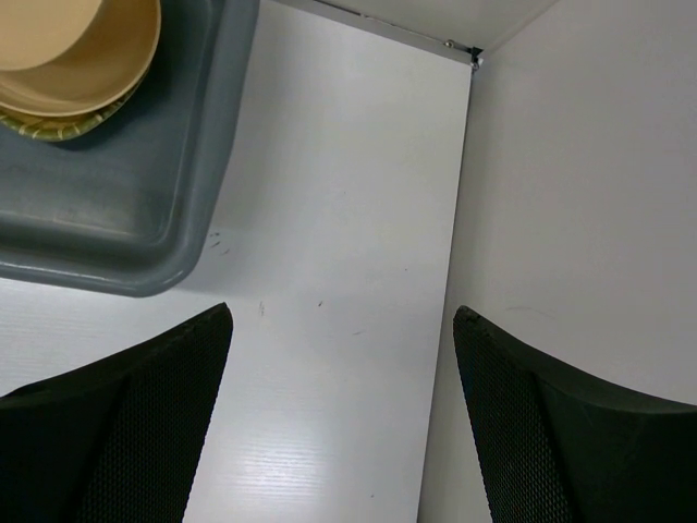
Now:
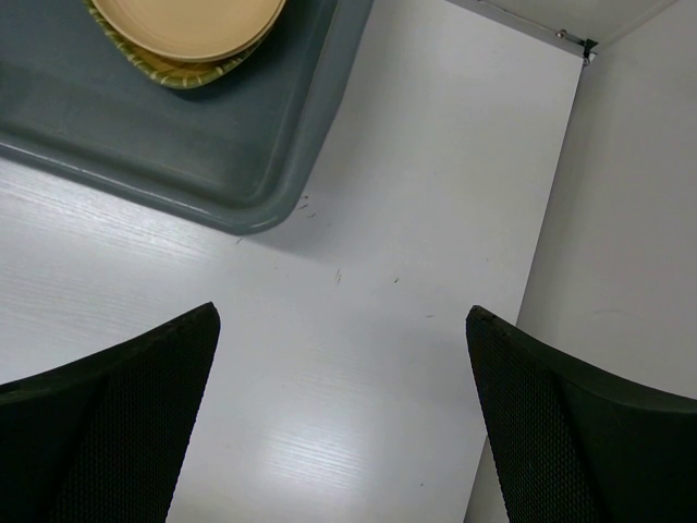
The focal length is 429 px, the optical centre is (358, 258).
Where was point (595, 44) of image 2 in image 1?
[480, 51]
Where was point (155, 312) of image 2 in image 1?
hidden
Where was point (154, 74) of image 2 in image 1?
[22, 129]
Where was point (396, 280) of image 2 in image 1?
[321, 303]
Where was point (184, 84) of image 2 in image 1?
[60, 136]
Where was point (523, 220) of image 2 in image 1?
[435, 226]
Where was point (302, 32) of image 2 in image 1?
[189, 65]
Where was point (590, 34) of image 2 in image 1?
[475, 42]
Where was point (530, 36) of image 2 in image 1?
[420, 48]
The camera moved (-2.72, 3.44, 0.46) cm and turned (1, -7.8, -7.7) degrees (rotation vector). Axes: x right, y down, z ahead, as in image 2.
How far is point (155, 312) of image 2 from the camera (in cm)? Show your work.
In image 1: hidden, so can't triangulate
Depth ≈ 45.8 cm
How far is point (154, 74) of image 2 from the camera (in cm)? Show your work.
In image 1: (22, 129)
Lens distortion: small
Corrected for the turn = (22, 129) rotated by (-1, 7.8, 7.7) degrees = (126, 112)
Disparity in y = 112 - 74 = 38 px
Pixels from centre = 112 - 258 = -146 px
Depth = (focal length * move down - pixels from centre * move ahead) / disparity = (429 * 3.44 - (-146) * 0.46) / 38 = (1475.76 - (-67.16)) / 38 = 1542.92 / 38 = 40.6 cm
